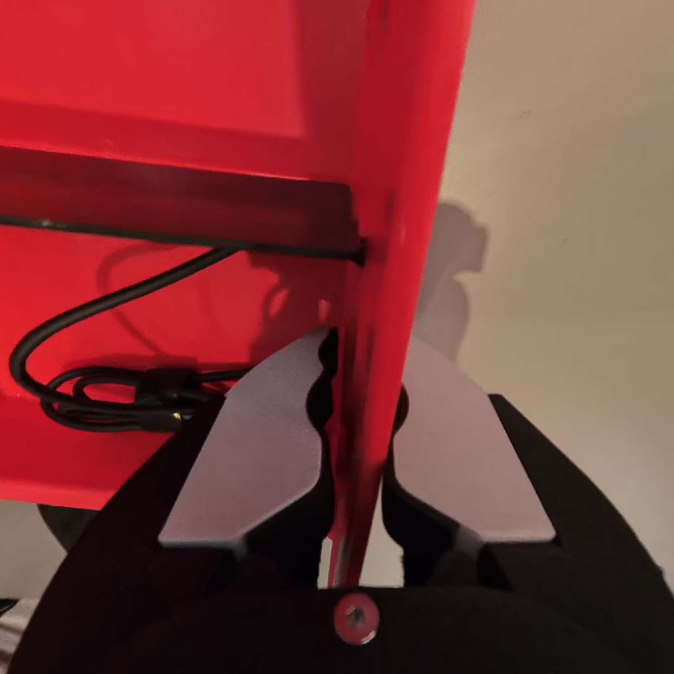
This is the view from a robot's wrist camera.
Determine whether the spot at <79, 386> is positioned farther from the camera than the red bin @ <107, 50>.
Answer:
Yes
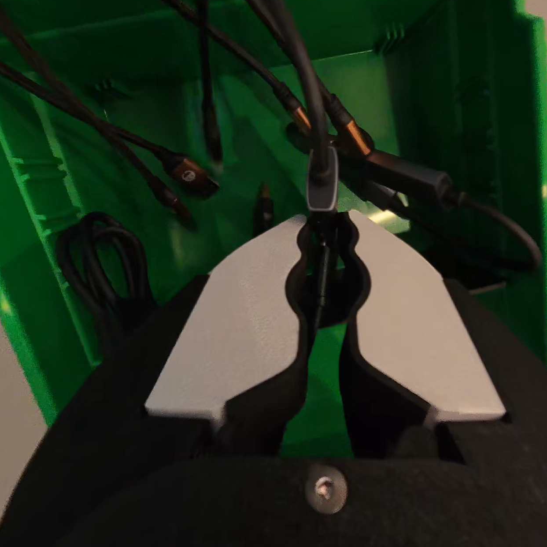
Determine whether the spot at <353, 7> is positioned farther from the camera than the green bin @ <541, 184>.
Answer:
Yes
